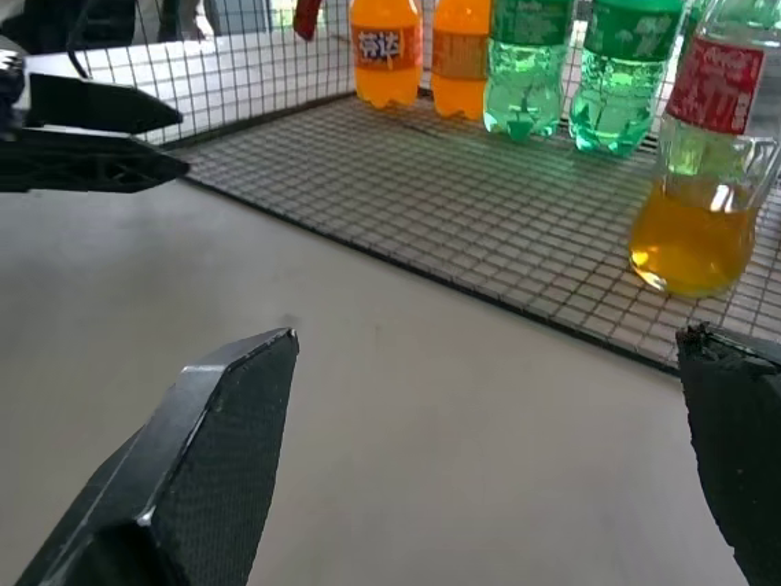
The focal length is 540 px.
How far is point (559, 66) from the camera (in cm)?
39.5
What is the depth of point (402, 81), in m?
0.479
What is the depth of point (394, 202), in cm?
33.6
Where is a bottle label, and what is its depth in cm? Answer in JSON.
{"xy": [382, 48], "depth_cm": 45.9}
